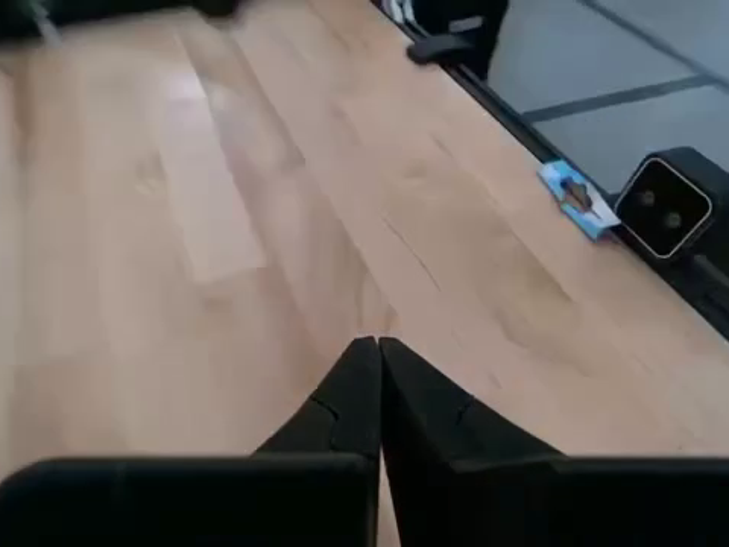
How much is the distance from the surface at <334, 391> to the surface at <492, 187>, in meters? roughly 0.273m
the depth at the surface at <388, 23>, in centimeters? Its depth is about 47.3cm.
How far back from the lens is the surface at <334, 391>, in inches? Looks like 3.0in.
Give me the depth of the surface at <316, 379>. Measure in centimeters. Close to 22.9cm.
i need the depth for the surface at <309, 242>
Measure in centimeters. I'd estimate 28.6cm.
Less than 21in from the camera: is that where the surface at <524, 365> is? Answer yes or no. Yes
